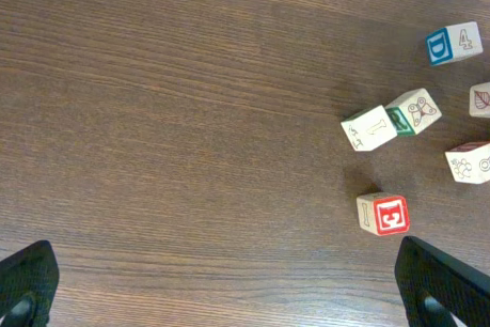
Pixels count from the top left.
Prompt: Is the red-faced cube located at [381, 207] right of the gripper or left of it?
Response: right

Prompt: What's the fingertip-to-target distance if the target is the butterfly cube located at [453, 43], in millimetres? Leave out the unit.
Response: 316

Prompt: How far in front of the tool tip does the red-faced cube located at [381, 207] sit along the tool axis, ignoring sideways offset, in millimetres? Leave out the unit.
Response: 167

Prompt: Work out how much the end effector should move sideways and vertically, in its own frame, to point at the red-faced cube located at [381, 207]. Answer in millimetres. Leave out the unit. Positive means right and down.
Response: [130, 113]

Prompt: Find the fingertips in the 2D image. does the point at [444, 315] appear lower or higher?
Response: lower

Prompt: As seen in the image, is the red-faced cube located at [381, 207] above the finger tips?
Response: yes

